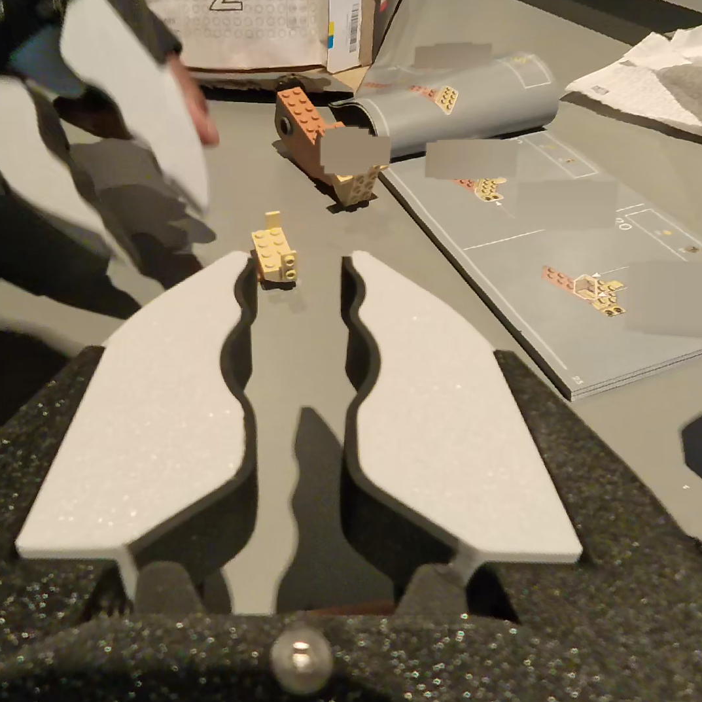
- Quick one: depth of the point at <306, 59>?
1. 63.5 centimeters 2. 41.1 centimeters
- 2.
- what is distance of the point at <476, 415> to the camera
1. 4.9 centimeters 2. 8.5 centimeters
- 2.
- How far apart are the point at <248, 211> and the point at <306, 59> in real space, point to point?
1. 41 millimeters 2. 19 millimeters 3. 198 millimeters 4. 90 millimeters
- 3.
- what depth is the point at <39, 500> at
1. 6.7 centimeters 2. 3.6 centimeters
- 1.
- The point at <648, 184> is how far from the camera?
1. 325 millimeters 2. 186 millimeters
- 1.
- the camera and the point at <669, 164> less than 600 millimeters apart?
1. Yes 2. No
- 1.
